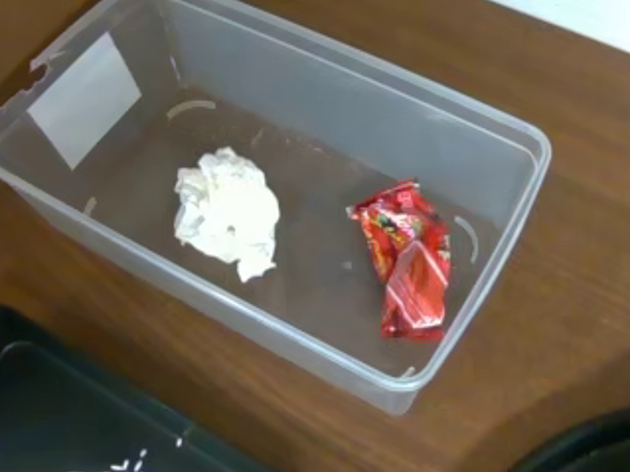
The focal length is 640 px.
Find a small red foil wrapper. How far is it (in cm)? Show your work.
Location: (405, 230)
Edge pixels: (389, 190), (431, 339)
Size in the image = √((431 − 389)² + (339 − 190)²) = 155 px
Physical size ≈ 10.8 cm
Depth = focal length × physical size / size in the image = 640 × 10.8 / 155 = 44.6 cm
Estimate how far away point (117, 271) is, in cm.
45.2
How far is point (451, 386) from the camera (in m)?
0.417
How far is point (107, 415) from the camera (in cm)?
40.0
